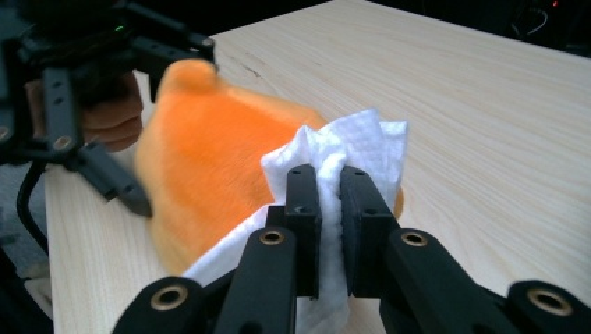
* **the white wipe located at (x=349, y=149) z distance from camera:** 118 millimetres
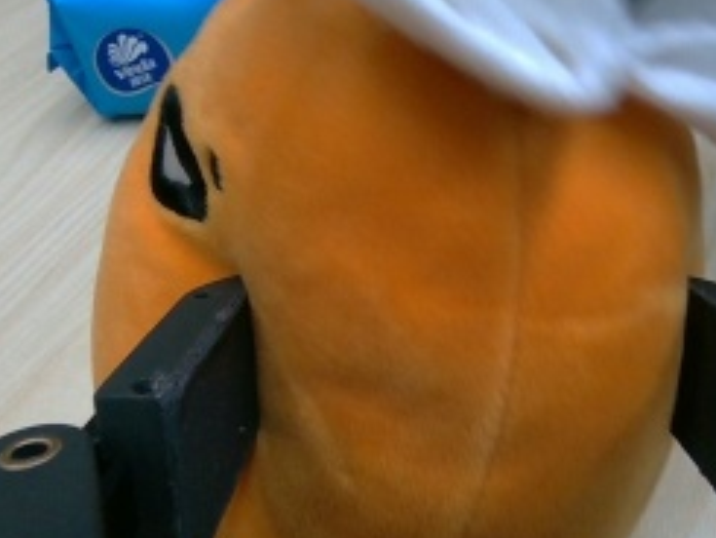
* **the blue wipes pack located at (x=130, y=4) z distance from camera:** 268 millimetres
